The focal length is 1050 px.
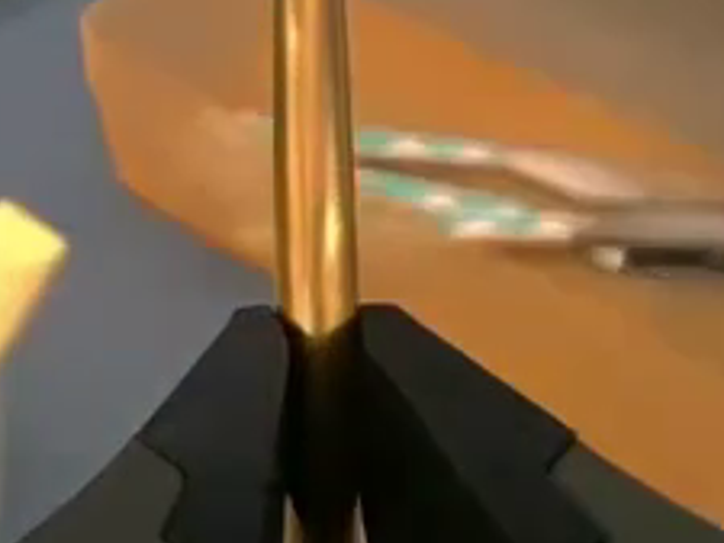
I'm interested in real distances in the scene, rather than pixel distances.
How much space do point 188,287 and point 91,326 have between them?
3.5cm

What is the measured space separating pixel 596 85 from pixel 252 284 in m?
0.177

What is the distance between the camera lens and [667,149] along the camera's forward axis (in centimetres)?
42.6

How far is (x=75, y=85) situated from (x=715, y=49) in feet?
0.816

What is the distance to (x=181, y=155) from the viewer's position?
337mm

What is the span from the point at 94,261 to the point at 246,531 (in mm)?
297

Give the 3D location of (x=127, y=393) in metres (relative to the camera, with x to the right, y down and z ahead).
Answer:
(-0.072, 0.037, 0.313)

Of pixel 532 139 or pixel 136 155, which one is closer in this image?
pixel 136 155

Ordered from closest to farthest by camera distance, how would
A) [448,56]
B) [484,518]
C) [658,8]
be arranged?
[484,518] < [658,8] < [448,56]

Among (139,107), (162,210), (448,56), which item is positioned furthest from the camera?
(448,56)

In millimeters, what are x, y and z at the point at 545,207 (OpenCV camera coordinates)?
(64, -24, 385)

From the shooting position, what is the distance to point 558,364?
291 mm

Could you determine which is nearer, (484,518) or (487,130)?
(484,518)

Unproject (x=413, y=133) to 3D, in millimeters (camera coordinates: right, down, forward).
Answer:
(19, -55, 412)

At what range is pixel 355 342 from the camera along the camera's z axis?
3.92 inches

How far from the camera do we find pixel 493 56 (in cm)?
45.4

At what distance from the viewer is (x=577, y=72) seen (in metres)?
0.440

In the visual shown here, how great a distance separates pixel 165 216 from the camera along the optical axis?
365mm

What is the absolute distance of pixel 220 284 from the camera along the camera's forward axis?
0.348 metres

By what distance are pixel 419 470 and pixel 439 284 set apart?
8.64 inches

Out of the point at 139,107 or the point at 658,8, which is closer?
the point at 139,107

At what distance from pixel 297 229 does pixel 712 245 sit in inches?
12.22

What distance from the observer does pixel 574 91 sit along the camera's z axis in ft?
1.456
